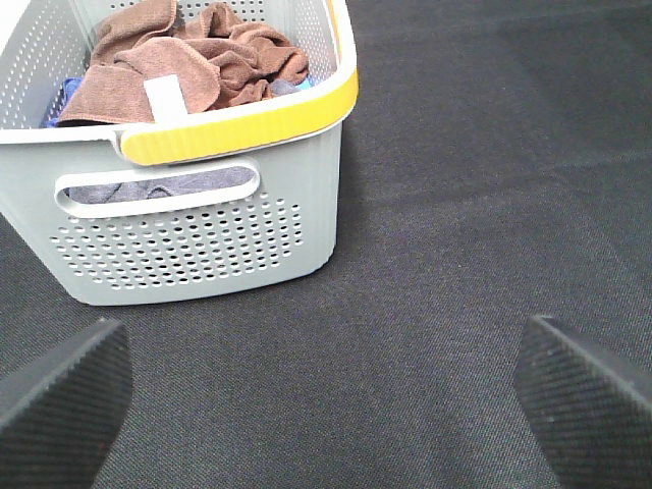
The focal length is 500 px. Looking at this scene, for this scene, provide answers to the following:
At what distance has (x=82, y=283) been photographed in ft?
1.255

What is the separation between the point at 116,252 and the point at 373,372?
0.677ft

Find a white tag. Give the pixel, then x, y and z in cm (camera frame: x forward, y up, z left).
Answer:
[163,99], at (40.5, 9.9, 12.9)

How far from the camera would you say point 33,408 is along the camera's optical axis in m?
0.082

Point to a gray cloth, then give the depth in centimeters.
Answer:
(172, 187), 38.5 centimeters

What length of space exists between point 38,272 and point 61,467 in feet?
1.343

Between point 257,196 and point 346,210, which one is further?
point 346,210

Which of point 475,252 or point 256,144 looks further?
point 475,252

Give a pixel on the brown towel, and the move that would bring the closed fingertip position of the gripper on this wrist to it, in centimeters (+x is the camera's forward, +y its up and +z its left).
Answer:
[195,61], offset (31.0, 16.9, 11.0)

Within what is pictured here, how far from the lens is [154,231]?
0.345 m

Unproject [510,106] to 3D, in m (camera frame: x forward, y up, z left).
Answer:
(0.584, 0.134, -0.216)

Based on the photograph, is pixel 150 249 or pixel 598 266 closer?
pixel 150 249

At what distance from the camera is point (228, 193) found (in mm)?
327

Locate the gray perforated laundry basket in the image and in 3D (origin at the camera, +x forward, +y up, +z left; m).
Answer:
(195, 246), at (0.364, -0.017, 0.093)

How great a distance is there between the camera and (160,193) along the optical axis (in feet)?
1.280

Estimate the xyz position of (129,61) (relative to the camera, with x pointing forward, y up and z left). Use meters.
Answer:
(0.431, 0.136, 0.165)

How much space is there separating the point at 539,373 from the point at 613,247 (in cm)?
39.8

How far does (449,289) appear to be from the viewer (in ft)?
1.395

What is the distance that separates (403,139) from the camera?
55.1cm

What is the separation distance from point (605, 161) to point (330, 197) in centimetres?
32.0

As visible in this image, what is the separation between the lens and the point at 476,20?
709mm
